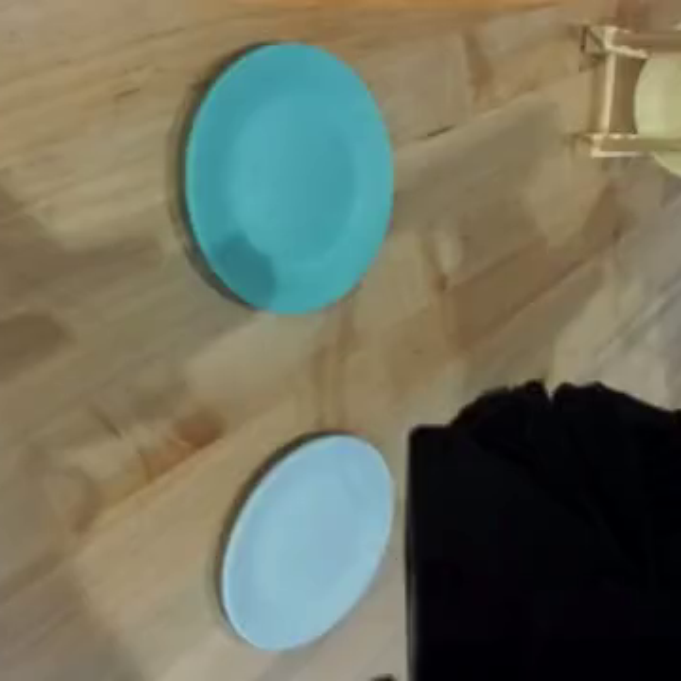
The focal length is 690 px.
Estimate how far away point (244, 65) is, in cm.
27.5
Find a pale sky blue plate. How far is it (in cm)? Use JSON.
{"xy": [307, 545], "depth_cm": 36.0}
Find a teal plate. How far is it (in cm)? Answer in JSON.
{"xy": [290, 157], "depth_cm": 30.4}
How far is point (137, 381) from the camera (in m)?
0.276
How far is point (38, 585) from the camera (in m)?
0.263
